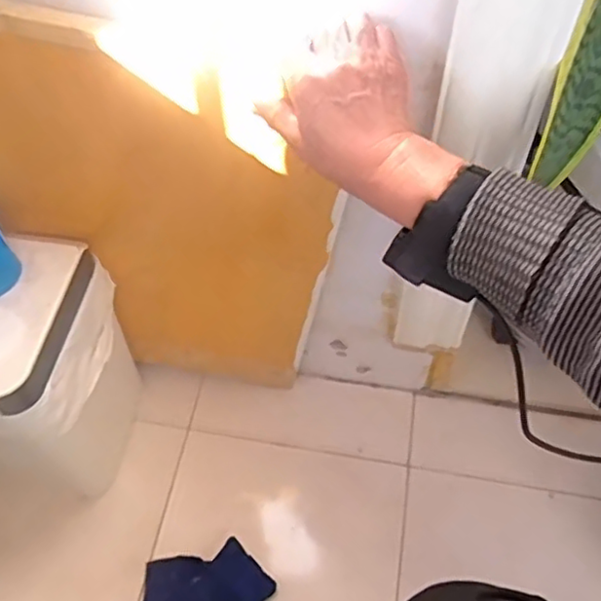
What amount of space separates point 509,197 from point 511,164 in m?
0.154

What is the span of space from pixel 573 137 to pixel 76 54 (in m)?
0.384

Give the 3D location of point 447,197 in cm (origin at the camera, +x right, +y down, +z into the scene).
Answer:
(9.2, -6.5, 41.3)

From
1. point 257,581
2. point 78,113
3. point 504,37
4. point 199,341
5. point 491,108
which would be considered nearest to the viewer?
point 504,37

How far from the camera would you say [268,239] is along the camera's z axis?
2.263 feet

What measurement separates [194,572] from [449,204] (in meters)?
0.561

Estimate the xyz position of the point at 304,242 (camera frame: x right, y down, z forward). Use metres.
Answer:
(0.004, -0.061, 0.687)

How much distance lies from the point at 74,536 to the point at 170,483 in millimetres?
136

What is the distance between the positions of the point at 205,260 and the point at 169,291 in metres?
0.078

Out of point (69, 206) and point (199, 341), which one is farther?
point (199, 341)

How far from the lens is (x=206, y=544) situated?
0.797 meters

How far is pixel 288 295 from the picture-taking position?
77.0cm

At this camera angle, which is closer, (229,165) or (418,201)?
(418,201)

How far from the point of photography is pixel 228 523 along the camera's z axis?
81.3 cm

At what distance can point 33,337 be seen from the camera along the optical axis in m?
0.582

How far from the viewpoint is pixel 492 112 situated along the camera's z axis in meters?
0.507

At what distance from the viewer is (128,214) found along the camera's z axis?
67.0 cm

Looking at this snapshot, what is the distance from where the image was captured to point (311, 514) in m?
0.824

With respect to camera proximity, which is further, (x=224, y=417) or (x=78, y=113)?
(x=224, y=417)

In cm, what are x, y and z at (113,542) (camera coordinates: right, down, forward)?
(-23.8, 30.7, 81.2)

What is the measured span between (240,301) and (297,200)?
0.207 metres

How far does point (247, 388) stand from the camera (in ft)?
2.956

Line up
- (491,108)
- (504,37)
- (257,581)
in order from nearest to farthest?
(504,37), (491,108), (257,581)
